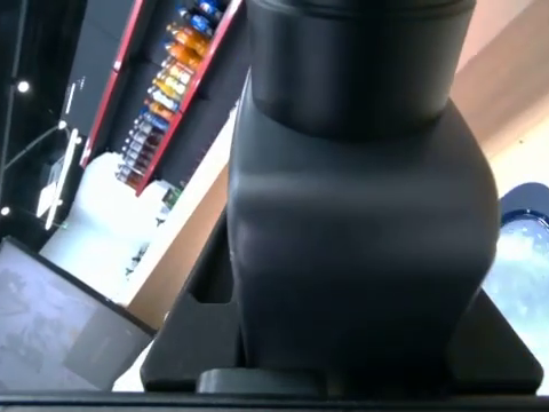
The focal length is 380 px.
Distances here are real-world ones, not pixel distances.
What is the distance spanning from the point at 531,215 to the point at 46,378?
81.6 cm

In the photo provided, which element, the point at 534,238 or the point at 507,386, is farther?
the point at 534,238

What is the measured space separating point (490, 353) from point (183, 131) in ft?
7.83

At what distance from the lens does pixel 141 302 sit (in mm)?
632

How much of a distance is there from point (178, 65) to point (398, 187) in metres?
2.13

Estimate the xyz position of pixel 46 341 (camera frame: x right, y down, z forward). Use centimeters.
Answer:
(-39.8, 23.7, 67.4)

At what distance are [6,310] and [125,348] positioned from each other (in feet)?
0.72

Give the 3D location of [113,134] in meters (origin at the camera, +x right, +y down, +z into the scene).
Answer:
(-0.975, -0.435, 2.332)

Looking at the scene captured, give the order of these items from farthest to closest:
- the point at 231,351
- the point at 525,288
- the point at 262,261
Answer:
1. the point at 525,288
2. the point at 231,351
3. the point at 262,261

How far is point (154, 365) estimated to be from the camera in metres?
0.07

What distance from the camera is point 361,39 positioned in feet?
0.15

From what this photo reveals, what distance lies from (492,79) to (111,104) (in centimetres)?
213.9

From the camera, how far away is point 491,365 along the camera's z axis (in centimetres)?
6.9

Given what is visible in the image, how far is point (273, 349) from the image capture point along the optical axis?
67mm

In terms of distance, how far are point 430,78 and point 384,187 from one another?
17 millimetres

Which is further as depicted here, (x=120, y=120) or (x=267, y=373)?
(x=120, y=120)

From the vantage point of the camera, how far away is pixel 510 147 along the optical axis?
282 mm

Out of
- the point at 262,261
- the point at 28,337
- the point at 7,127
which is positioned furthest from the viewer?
the point at 7,127

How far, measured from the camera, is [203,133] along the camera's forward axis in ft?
7.63

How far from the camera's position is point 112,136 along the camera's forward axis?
2.35 metres

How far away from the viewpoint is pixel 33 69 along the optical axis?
367.7 cm

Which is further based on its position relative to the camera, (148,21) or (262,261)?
(148,21)

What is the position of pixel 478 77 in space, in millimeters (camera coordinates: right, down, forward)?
(203, -128, 361)
